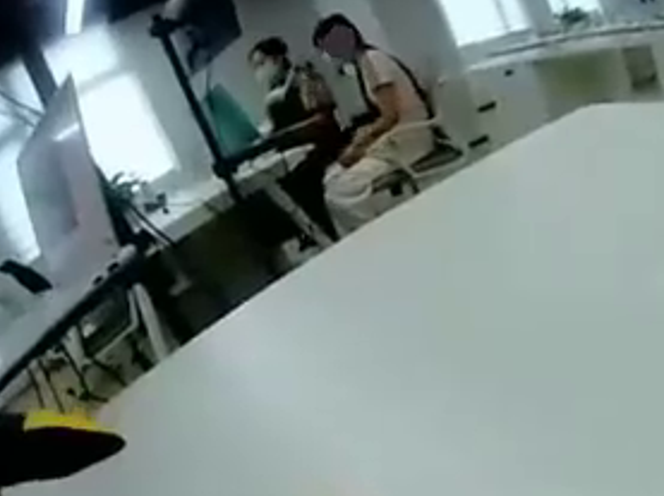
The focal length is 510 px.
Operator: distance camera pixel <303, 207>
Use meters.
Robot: About 2.182 meters
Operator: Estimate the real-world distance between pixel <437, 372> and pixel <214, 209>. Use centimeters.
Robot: About 175.7 centimeters
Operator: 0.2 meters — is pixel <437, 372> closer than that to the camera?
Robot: No
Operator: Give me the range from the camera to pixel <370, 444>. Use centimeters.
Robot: About 26.3 centimeters
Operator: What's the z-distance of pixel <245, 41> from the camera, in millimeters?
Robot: About 4355 millimeters
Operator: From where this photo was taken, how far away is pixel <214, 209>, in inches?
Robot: About 77.1 inches
